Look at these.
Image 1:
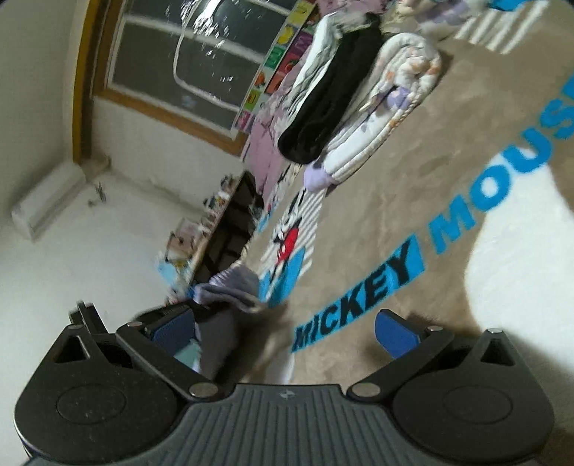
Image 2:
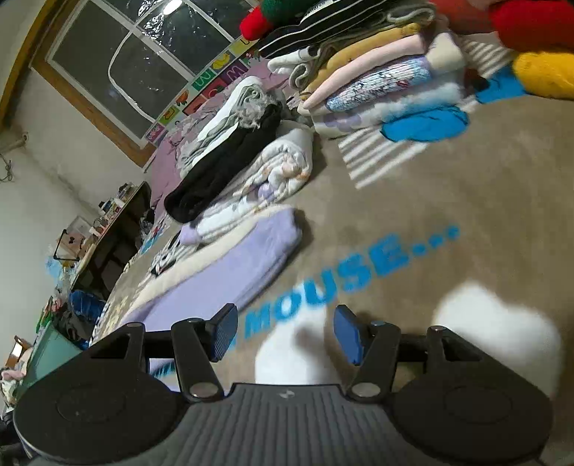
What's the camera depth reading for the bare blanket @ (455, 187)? Approximately 16.4cm
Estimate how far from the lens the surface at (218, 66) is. Approximately 144.6cm
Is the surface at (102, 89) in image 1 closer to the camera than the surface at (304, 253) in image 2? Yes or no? No
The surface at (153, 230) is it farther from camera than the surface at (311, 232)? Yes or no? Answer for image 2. Yes
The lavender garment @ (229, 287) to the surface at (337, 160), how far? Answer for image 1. Approximately 20.1cm
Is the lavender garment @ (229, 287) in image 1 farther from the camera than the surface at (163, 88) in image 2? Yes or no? No
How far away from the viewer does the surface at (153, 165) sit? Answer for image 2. Approximately 180.8cm
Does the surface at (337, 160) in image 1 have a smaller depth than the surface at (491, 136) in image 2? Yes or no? No
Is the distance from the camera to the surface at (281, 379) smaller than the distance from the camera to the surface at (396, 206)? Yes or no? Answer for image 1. No
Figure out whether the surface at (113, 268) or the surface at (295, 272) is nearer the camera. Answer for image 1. The surface at (295, 272)
